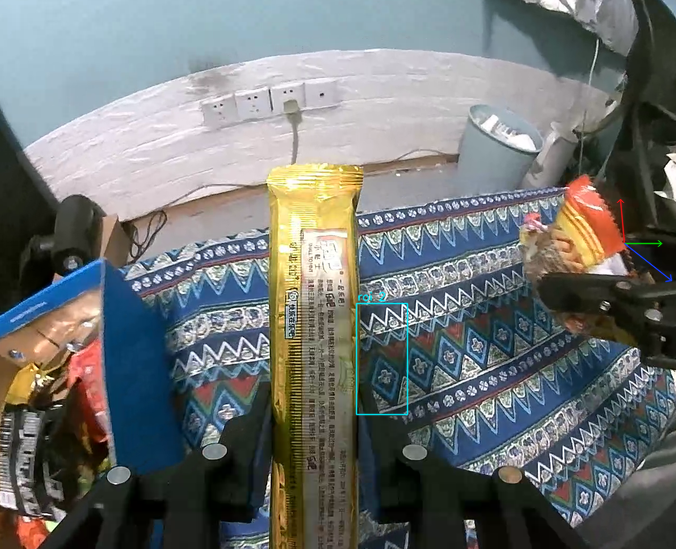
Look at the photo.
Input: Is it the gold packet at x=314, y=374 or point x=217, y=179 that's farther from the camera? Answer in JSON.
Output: {"result": "point x=217, y=179"}
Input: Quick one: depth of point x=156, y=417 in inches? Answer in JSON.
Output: {"result_in": 7.6}
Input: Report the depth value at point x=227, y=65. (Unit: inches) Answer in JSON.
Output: {"result_in": 23.4}
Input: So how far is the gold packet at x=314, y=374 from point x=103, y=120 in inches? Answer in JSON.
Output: {"result_in": 32.7}
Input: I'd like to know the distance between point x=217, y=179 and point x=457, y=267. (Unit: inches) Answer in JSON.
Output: {"result_in": 28.9}
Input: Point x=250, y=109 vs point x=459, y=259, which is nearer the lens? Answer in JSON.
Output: {"result": "point x=459, y=259"}
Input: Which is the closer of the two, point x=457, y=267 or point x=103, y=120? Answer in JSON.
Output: {"result": "point x=457, y=267"}
